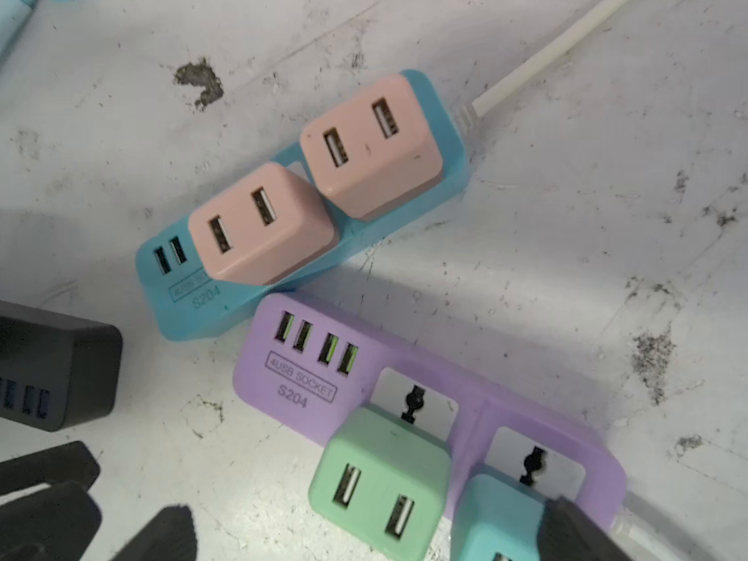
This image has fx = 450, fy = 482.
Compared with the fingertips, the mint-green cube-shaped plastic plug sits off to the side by 0.7 centimeters to the right.
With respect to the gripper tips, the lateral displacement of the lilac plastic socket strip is 1.6 centimeters to the left.
